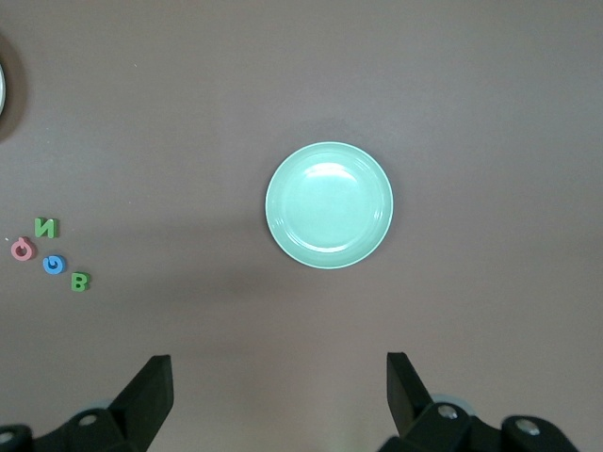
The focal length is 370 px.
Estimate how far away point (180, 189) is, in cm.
58.1
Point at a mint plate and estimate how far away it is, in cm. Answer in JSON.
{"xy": [329, 205], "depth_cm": 58.5}
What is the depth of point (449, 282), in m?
0.609
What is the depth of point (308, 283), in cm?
60.8
